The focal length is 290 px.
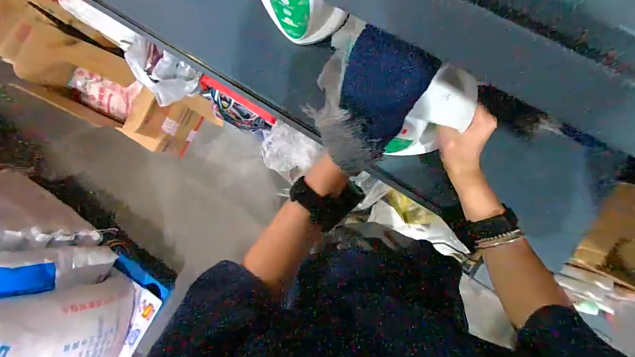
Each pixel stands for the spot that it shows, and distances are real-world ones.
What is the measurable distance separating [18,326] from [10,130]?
749 millimetres

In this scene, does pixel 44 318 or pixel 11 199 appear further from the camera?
pixel 11 199

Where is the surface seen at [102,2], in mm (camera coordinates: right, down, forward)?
(-500, -410, 663)

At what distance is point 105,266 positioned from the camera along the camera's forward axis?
1.264 m

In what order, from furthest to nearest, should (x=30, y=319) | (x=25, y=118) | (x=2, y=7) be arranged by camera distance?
(x=25, y=118) → (x=2, y=7) → (x=30, y=319)

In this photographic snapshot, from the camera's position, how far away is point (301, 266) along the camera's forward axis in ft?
0.991

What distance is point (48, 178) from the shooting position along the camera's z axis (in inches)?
47.12

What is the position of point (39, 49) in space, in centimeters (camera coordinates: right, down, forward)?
(-114.0, -53.0, 116.1)

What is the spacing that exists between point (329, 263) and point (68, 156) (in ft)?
5.019

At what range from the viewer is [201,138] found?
4.947 ft

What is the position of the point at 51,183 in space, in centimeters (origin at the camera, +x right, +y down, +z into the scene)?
(-112.9, 2.2, 120.2)

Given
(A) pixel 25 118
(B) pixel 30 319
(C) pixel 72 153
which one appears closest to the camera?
(B) pixel 30 319

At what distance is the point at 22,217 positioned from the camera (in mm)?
1041

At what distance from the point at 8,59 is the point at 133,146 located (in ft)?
1.892

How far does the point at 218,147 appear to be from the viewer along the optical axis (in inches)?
61.98

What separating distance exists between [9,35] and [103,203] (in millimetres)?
751

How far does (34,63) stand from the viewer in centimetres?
115.8

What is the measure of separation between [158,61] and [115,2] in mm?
155

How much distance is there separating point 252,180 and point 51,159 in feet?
3.042

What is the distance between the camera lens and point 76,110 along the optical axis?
4.414 ft

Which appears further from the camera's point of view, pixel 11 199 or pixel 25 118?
pixel 25 118

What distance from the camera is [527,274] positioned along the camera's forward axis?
33.9cm

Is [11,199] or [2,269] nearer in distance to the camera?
[2,269]
